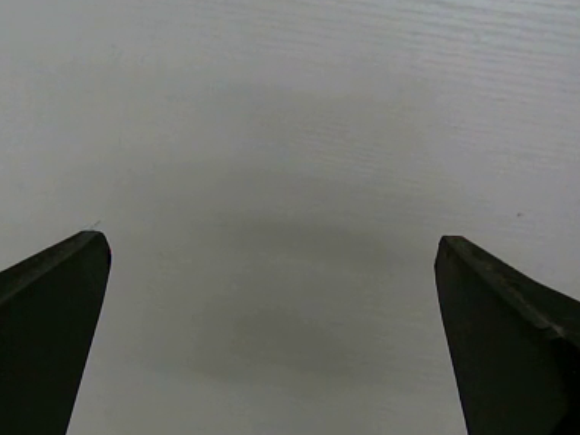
Which has the lower depth value, the point at (43, 57) or the point at (466, 355)? Answer in a sentence. Weighing the point at (43, 57) against the point at (466, 355) for camera distance, the nearer is the point at (466, 355).
Which has the lower depth value, the point at (38, 276) or the point at (270, 298)? Answer in a sentence. Weighing the point at (38, 276) against the point at (270, 298) for camera distance, the nearer is the point at (38, 276).
Looking at this photo, what's the depth of the point at (388, 175)? Answer in a sentence. The photo places the point at (388, 175) at a depth of 29.4 cm.
Tell me the distance from the viewpoint to the point at (560, 171). Answer in a sentence. The photo places the point at (560, 171) at a depth of 28.2 cm.
distance from camera to the point at (258, 177)? Answer in a sentence. Looking through the camera, the point at (258, 177) is about 30.2 cm away.
Find the distance between the point at (38, 276) and the point at (466, 355). Answer in a sentence. The point at (38, 276) and the point at (466, 355) are 8.7 cm apart.
How far are the point at (43, 57) and the point at (258, 177) from each other? Answer in a sentence. The 3D distance between the point at (43, 57) and the point at (258, 177) comes to 12.7 cm.
how far is it the point at (388, 175) to the point at (270, 298)
Answer in a sentence. In the real scene, the point at (388, 175) and the point at (270, 298) are separated by 8.9 cm, point to point.
